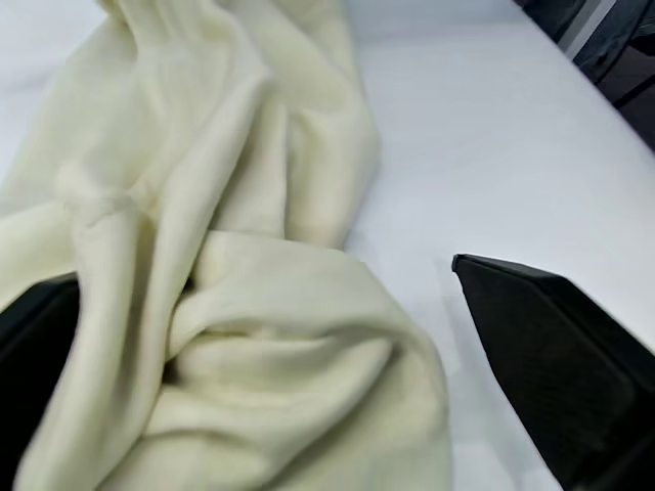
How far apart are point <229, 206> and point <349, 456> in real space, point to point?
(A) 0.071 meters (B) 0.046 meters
A
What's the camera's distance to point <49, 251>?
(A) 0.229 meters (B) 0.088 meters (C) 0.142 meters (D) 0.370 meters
B
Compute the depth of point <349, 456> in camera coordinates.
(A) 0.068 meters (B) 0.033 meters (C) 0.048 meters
A
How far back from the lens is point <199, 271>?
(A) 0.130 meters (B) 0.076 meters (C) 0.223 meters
B
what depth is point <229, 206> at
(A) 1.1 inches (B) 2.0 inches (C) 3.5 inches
C
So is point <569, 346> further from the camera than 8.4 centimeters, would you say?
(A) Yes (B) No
B
